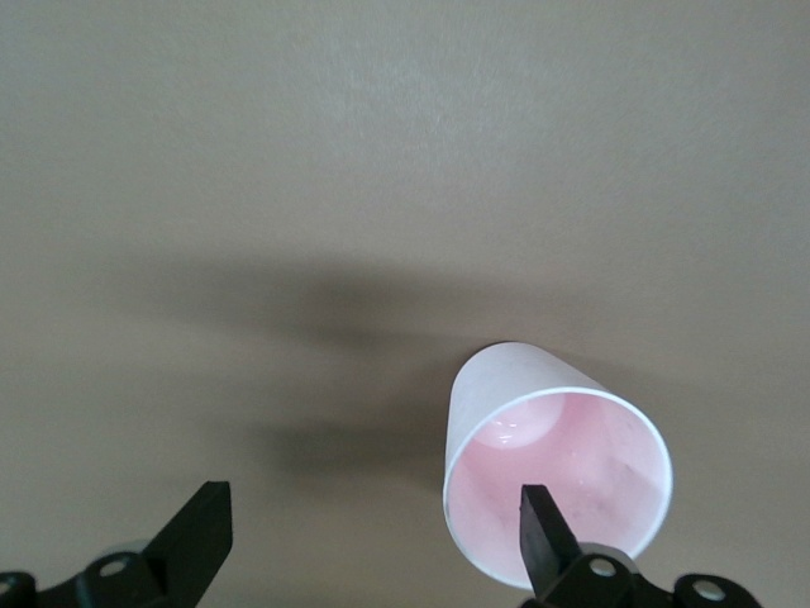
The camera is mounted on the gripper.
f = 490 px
Query: how much further forward from the jaw tips to the pink cup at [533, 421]
Result: approx. 3.0 in
Query: The pink cup right of the gripper? Return a boolean.
Result: true
